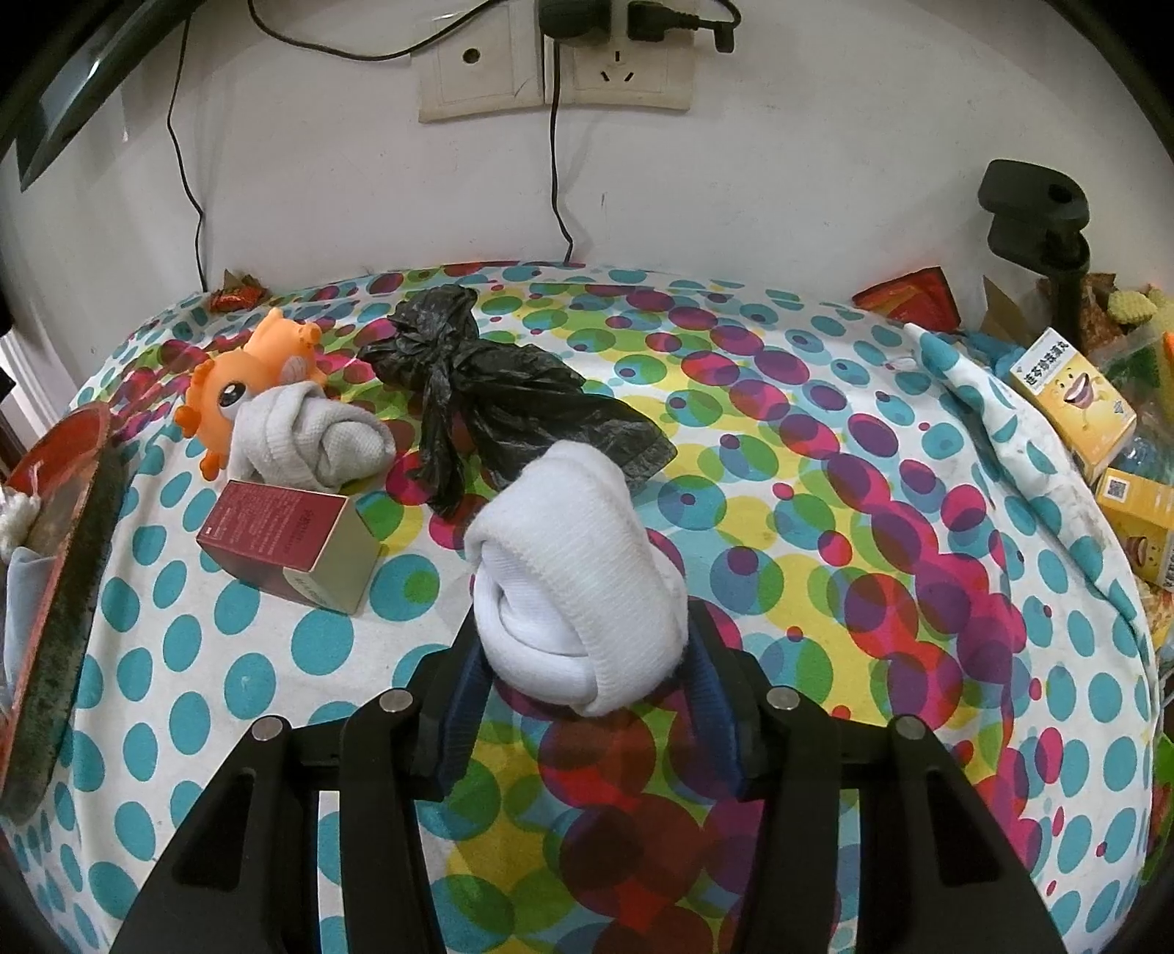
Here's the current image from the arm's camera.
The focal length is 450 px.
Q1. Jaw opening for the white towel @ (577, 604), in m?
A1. approximately 0.043 meters

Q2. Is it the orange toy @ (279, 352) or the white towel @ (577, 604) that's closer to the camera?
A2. the white towel

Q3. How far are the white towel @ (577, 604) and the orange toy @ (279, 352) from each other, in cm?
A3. approximately 18.7 centimeters

